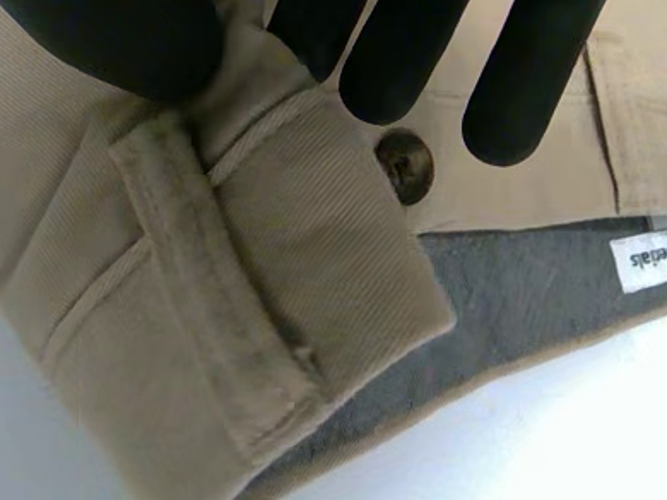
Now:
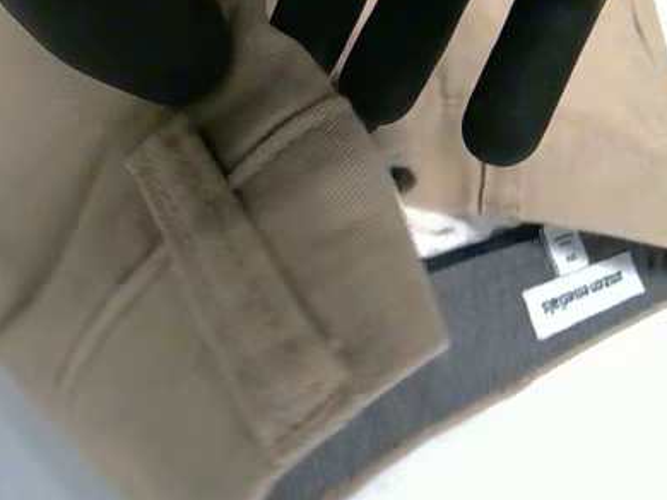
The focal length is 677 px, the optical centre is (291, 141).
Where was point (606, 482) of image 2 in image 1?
out of view
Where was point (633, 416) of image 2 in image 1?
out of view
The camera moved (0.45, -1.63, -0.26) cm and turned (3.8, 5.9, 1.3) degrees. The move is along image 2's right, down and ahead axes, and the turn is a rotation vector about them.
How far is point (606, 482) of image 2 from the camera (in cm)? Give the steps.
In image 1: out of view, so can't triangulate
Depth ≈ 22.0 cm
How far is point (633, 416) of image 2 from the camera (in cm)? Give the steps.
In image 1: out of view, so can't triangulate
Depth ≈ 23.8 cm
